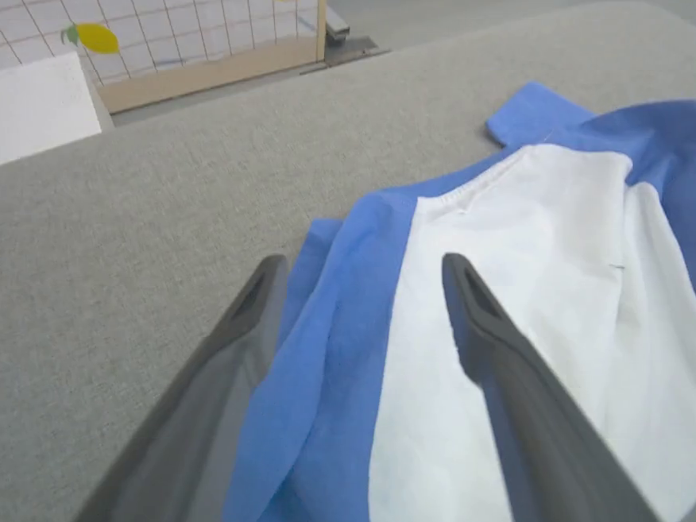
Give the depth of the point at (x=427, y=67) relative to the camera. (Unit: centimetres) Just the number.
35.4
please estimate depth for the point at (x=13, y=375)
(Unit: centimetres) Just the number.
19.3
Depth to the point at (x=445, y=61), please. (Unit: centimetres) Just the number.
36.3
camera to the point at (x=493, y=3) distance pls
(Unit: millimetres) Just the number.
1112
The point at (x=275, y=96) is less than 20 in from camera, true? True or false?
True
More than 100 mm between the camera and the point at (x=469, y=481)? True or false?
True
